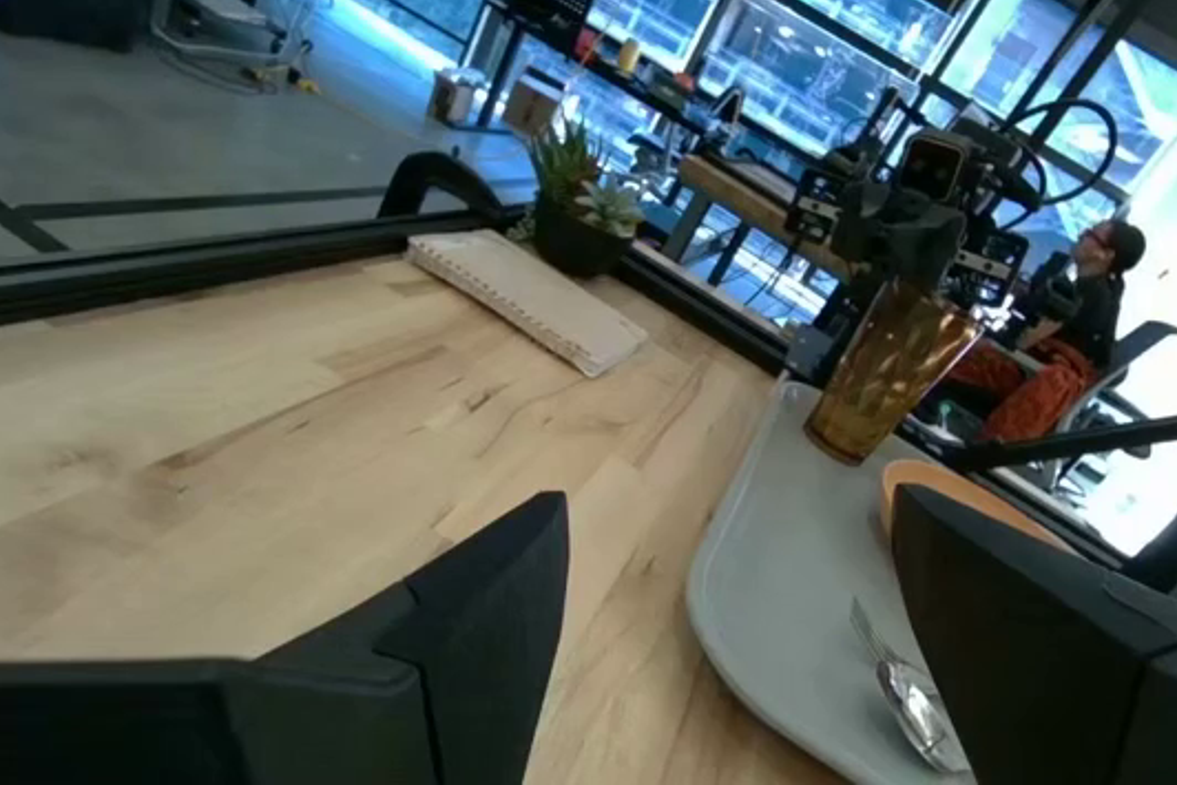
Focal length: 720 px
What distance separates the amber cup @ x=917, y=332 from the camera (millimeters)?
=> 587
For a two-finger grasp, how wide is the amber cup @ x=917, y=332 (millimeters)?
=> 73
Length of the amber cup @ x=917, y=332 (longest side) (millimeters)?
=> 164
